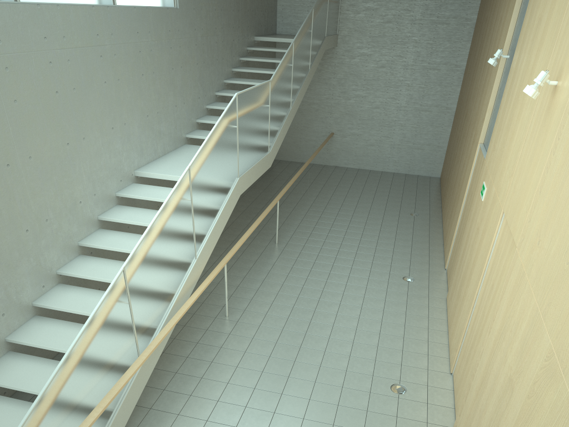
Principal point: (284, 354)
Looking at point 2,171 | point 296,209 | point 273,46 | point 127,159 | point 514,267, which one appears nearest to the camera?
point 514,267

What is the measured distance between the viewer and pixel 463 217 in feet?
23.9

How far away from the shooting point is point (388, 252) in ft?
28.4

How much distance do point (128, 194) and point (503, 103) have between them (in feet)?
15.7

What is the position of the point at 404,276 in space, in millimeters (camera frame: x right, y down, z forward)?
(2002, -1318, 7894)

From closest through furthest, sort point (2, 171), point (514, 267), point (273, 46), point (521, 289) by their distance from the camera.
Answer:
1. point (521, 289)
2. point (514, 267)
3. point (2, 171)
4. point (273, 46)

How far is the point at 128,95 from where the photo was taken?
246 inches

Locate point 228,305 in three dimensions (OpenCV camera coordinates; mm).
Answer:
(-814, -720, 6884)

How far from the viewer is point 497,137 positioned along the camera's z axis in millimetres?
5569

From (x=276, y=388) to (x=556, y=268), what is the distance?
3.23 m

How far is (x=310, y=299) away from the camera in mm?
7113

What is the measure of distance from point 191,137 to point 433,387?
581 centimetres

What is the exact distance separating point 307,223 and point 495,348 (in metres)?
6.44

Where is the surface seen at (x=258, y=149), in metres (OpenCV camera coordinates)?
(-0.39, -3.07, 7.07)

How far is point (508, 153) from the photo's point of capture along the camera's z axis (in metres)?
4.76

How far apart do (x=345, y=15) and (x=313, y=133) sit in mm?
2713

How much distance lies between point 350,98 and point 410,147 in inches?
80.2

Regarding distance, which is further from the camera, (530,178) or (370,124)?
(370,124)

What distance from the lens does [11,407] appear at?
14.9 ft

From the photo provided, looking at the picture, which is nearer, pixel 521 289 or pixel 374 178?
pixel 521 289

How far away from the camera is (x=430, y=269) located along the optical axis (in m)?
8.13

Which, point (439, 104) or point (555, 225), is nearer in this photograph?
point (555, 225)

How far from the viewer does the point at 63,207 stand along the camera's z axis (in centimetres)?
541
